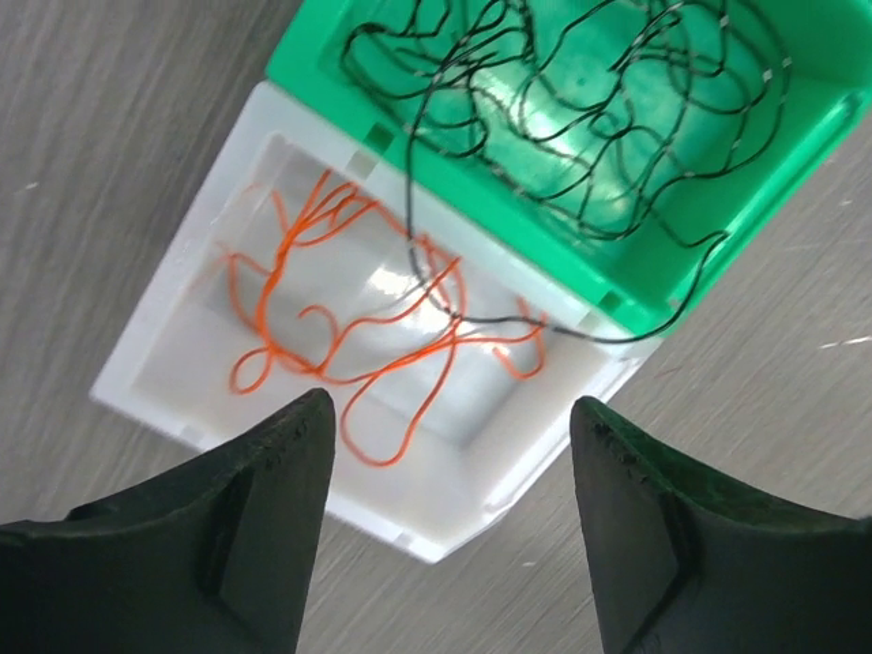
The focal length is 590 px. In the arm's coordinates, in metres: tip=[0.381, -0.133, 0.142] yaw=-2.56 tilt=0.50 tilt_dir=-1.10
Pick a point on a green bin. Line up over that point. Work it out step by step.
Green bin: pixel (645, 281)
Where the gripper would land: (436, 270)
Offset right in the image ≈ 0.086 m
Offset up in the image ≈ 0.001 m
Image right, in the arm's axes = (cos(yaw), sin(yaw)) = (cos(-2.56), sin(-2.56)) = (-0.836, -0.549)
Image up, in the arm's axes = (-sin(yaw), cos(yaw)) = (0.549, -0.836)
Move = offset right · image right + offset up · image up = 0.086 · (-0.836, -0.549) + 0.001 · (0.549, -0.836) = (-0.071, -0.048) m
Target = tip + move = (0.381, -0.133) + (-0.071, -0.048) = (0.310, -0.181) m
Length of the move = √((-0.071)² + (-0.048)²) = 0.086 m
Lined up before the move (within 0.02 m)? 0.086 ≥ 0.02, so no
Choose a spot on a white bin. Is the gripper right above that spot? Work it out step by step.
White bin: pixel (455, 497)
Where the gripper would land: (436, 270)
Offset right in the image ≈ 0.007 m
Offset up in the image ≈ -0.104 m
Image right, in the arm's axes = (cos(yaw), sin(yaw)) = (cos(-2.56), sin(-2.56)) = (-0.836, -0.549)
Image up, in the arm's axes = (-sin(yaw), cos(yaw)) = (0.549, -0.836)
Move = offset right · image right + offset up · image up = 0.007 · (-0.836, -0.549) + (-0.104) · (0.549, -0.836) = (-0.063, 0.083) m
Target = tip + move = (0.381, -0.133) + (-0.063, 0.083) = (0.318, -0.050) m
Length of the move = √((-0.063)² + 0.083²) = 0.104 m
Lined up (within 0.02 m)? 0.104 ≥ 0.02, so no
